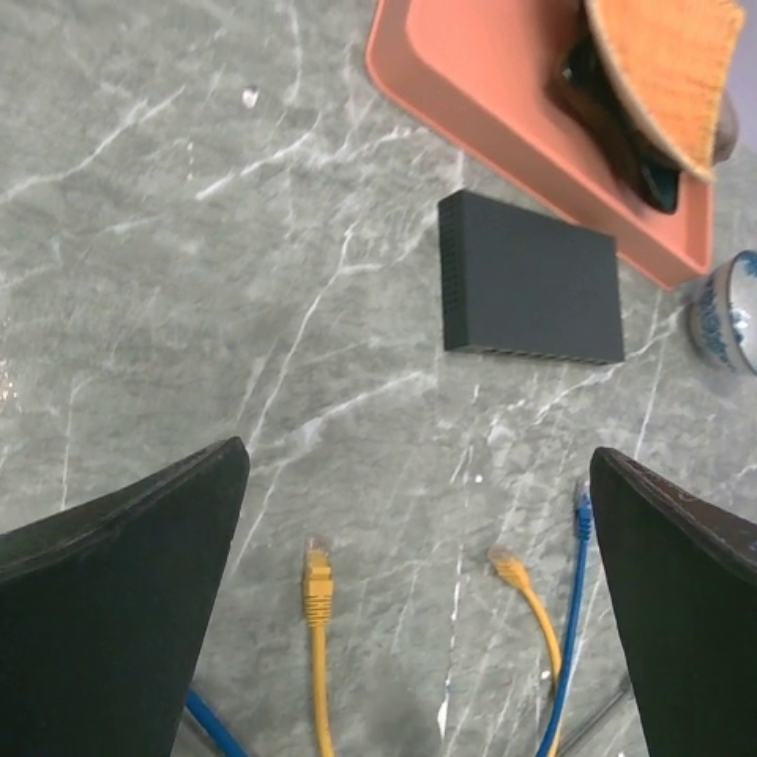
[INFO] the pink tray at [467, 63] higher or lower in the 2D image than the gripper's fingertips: higher
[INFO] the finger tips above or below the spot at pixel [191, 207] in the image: below
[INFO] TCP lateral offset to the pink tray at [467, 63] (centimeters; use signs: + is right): 2.0
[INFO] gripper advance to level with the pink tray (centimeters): 35.3
